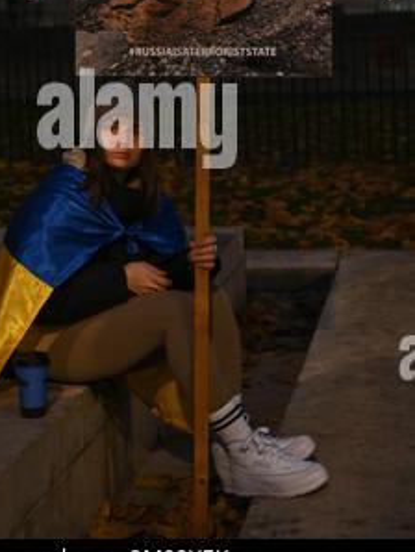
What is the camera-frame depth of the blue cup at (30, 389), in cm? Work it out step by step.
Edges: (30, 352), (35, 417)
True span parallel to the image plane ≈ 23.6 cm
Span in pixels = sqrt((35 - 30)^2 + (417 - 352)^2) = 65 px
Focal length ≈ 1200 px
Distance = focal length * true span / span in pixels = 1200 * 23.6 / 65 = 435.7 cm
